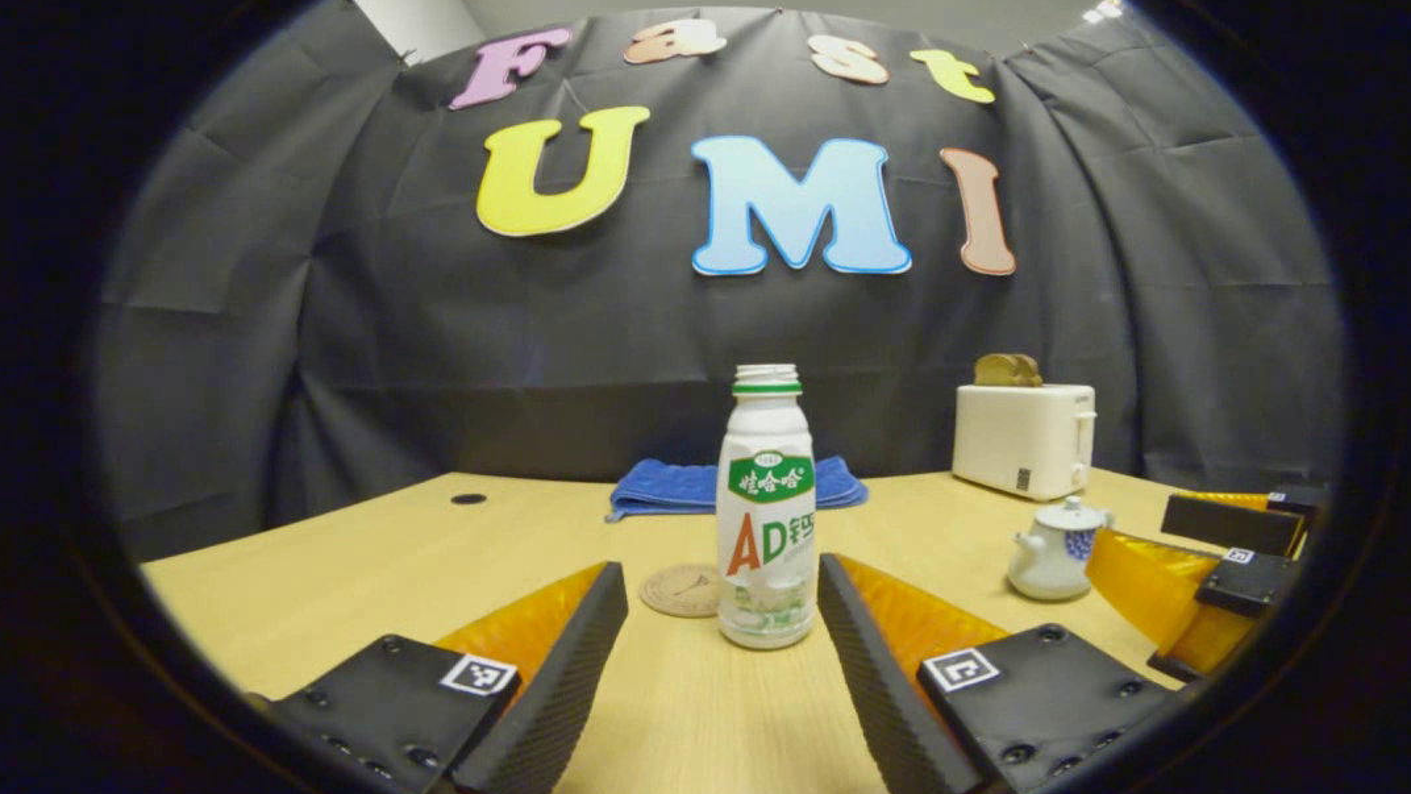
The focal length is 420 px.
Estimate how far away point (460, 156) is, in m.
0.682
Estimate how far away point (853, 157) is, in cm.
65.5
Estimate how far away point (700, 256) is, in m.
0.666
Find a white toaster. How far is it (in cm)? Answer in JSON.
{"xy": [1024, 424], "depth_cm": 46.5}
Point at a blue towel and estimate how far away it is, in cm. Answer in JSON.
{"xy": [662, 490], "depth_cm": 57.0}
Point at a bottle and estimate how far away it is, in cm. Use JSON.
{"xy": [768, 470], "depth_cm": 23.3}
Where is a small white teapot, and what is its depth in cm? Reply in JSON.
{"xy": [1043, 572], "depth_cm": 21.0}
